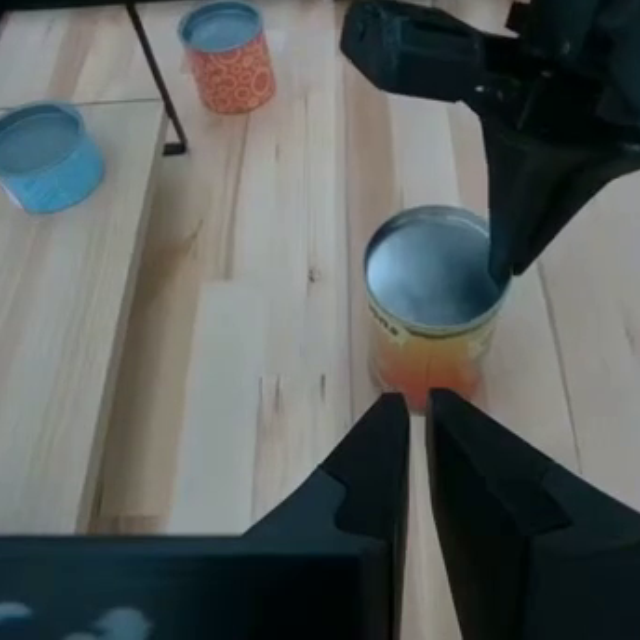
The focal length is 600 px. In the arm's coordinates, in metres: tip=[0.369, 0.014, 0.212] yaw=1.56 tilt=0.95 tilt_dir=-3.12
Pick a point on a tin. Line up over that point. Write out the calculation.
Tin: pixel (436, 296)
Going straight down, the gripper lands at: (402, 605)
Gap right in the image ~ 0.021 m
Gap up in the image ~ 0.121 m
Image right, in the arm's axes = (cos(yaw), sin(yaw)) = (cos(1.56), sin(1.56)) = (0.011, 1.000)
Image up, in the arm's axes = (-sin(yaw), cos(yaw)) = (-1.000, 0.011)
Move = gap right * image right + gap up * image up = 0.021 * (0.011, 1.000) + 0.121 * (-1.000, 0.011) = (-0.121, 0.022) m
Target = tip + move = (0.369, 0.014) + (-0.121, 0.022) = (0.248, 0.036) m
Length of the move = sqrt((-0.121)**2 + 0.022**2) = 0.123 m
Lined up to begin with (within 0.02 m)? 0.123 >= 0.02, so no
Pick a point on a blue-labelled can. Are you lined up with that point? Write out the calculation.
Blue-labelled can: pixel (36, 147)
Going straight down, the gripper lands at: (402, 605)
Gap right in the image ~ -0.214 m
Gap up in the image ~ 0.242 m
Image right, in the arm's axes = (cos(yaw), sin(yaw)) = (cos(1.56), sin(1.56)) = (0.011, 1.000)
Image up, in the arm's axes = (-sin(yaw), cos(yaw)) = (-1.000, 0.011)
Move = gap right * image right + gap up * image up = -0.214 * (0.011, 1.000) + 0.242 * (-1.000, 0.011) = (-0.244, -0.211) m
Target = tip + move = (0.369, 0.014) + (-0.244, -0.211) = (0.125, -0.197) m
Length of the move = sqrt((-0.244)**2 + (-0.211)**2) = 0.323 m
Lined up (within 0.02 m)? 0.323 >= 0.02, so no
